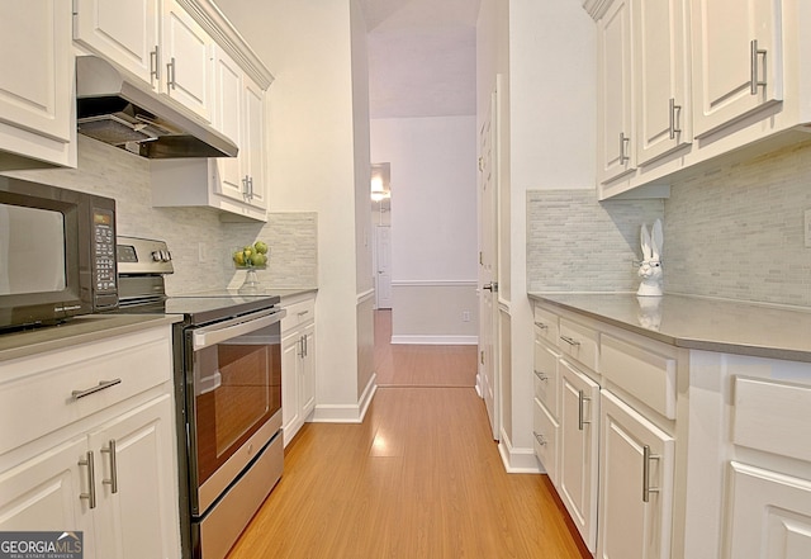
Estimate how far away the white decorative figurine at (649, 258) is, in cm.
200.2
